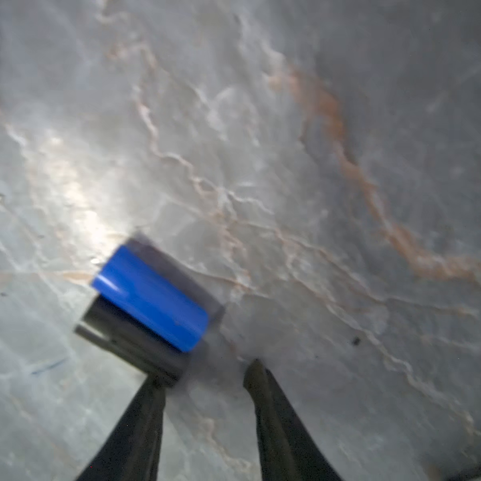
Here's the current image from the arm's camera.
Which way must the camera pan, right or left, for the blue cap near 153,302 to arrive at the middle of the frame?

Left

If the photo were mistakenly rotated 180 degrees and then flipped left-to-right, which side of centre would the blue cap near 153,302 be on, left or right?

Left

